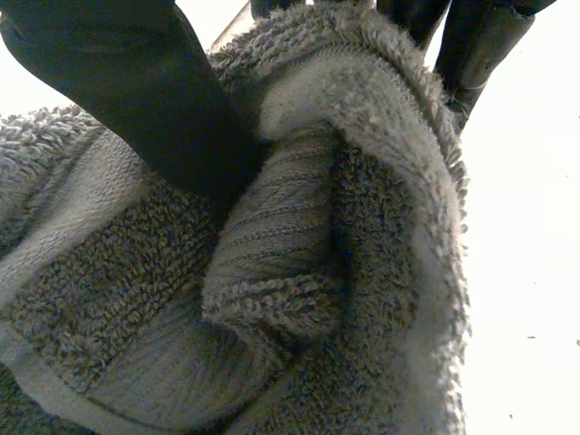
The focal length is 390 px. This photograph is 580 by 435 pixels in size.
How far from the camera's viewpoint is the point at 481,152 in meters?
0.72

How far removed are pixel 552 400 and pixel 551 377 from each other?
1.28 inches

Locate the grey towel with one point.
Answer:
(319,273)

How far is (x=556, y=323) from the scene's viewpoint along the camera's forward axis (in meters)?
0.60

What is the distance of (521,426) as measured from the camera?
1.888 ft

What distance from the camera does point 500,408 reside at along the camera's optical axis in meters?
0.59

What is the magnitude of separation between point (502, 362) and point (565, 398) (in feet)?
0.30

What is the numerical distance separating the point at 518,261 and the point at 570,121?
0.921 ft

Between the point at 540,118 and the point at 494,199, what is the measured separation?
0.598ft

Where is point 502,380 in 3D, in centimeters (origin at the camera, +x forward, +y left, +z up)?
(59.8, -32.4, -25.0)

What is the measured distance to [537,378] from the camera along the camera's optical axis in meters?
0.59

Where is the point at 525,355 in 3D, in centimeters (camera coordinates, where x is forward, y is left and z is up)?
(60.1, -36.2, -21.1)

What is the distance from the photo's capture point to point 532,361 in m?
0.60

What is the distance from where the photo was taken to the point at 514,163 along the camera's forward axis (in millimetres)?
700

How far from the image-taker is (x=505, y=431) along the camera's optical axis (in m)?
0.58
